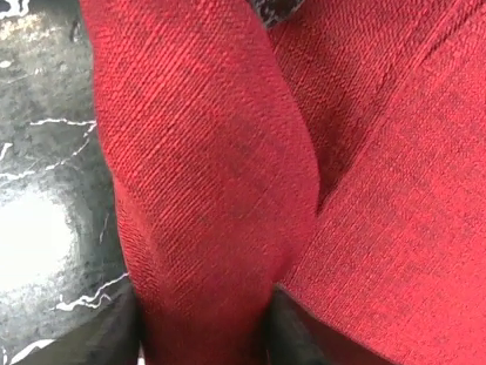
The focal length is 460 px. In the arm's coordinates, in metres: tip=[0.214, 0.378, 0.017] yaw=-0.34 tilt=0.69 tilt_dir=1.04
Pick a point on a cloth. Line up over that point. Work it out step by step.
Cloth: pixel (370, 154)
Spot straight below the gripper: (201, 292)
Offset right in the image: about 0.056 m
Offset up in the image: about 0.044 m
Image right, in the arm's axes = (cos(yaw), sin(yaw)) = (cos(-0.34), sin(-0.34)) = (0.943, -0.333)
Image up, in the arm's axes = (-sin(yaw), cos(yaw)) = (0.333, 0.943)
Move = offset right * image right + offset up * image up = 0.056 * (0.943, -0.333) + 0.044 * (0.333, 0.943) = (0.067, 0.023) m
New position = tip + move = (0.214, 0.378) + (0.067, 0.023) = (0.281, 0.401) m
Distance to move = sqrt(0.067^2 + 0.023^2) = 0.071 m
Lined up already (within 0.02 m)? 0.071 >= 0.02, so no
